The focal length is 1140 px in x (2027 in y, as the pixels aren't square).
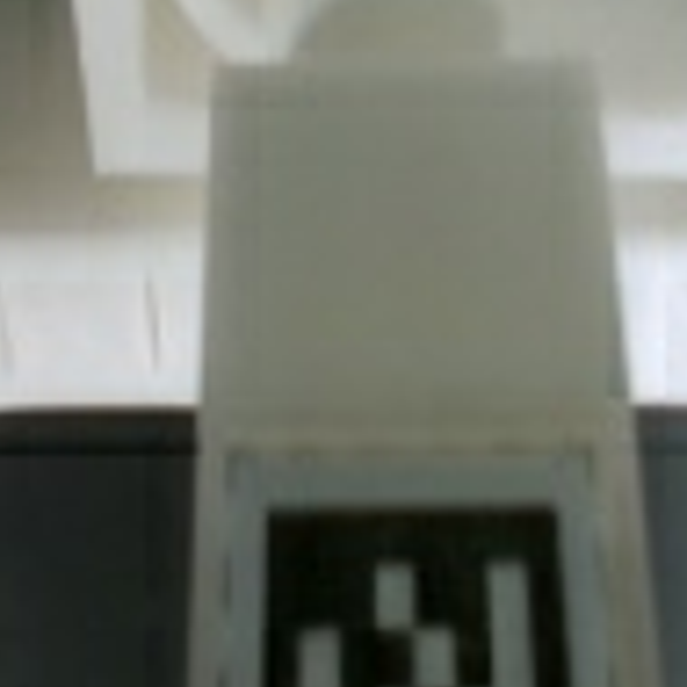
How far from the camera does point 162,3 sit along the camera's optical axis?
135 mm

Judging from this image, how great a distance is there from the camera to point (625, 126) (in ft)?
0.46

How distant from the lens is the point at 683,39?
0.474ft

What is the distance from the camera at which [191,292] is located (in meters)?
0.15

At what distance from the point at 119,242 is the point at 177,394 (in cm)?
1.6

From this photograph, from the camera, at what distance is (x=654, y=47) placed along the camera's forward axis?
14.4cm

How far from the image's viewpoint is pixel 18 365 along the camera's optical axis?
0.488 feet

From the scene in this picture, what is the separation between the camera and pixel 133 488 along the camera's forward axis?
0.23 m

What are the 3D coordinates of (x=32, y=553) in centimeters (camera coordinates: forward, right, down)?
(23.4, -6.3, 2.4)

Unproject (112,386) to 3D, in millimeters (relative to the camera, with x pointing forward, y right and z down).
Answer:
(152, -31, 3)

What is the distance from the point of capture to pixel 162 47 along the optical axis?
13.6 centimetres

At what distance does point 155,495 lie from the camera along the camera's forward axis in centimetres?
22.6

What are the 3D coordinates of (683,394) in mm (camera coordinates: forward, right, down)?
(164, 48, 4)
